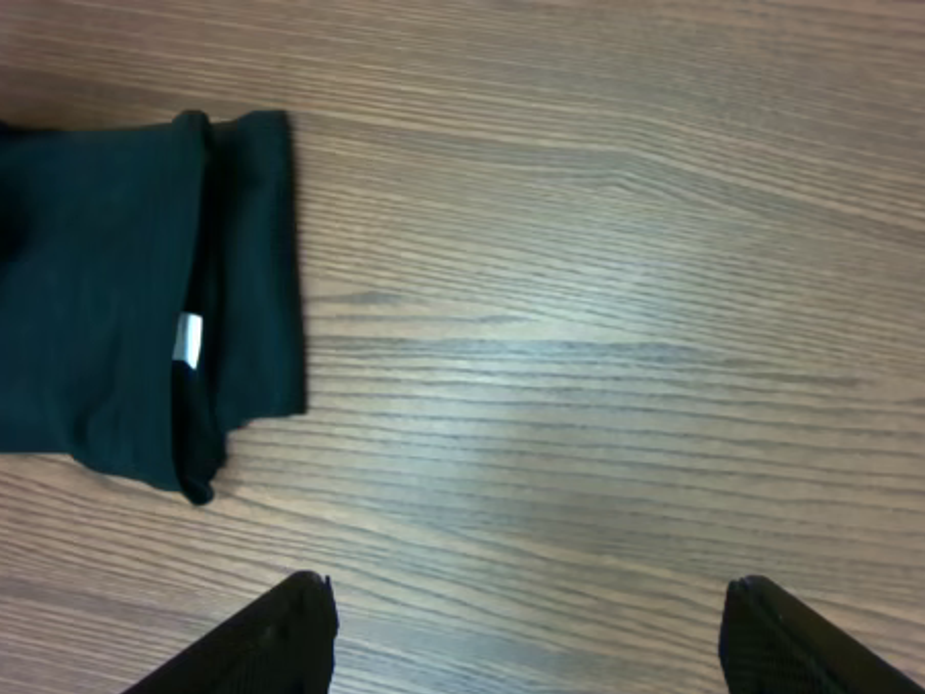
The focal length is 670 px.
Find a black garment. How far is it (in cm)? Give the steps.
Location: (89, 234)
Edges: (70, 453), (106, 131)
Apparent span = sqrt((106 - 70)^2 + (453 - 131)^2) = 324 px
Real span ≈ 17.5 cm
Depth = focal length * real span / apparent span = 670 * 17.5 / 324 = 36.2 cm
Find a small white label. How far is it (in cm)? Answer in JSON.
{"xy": [189, 320], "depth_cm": 35.0}
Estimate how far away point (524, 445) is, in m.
0.363
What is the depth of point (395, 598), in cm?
35.9
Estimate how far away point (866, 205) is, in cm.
36.8
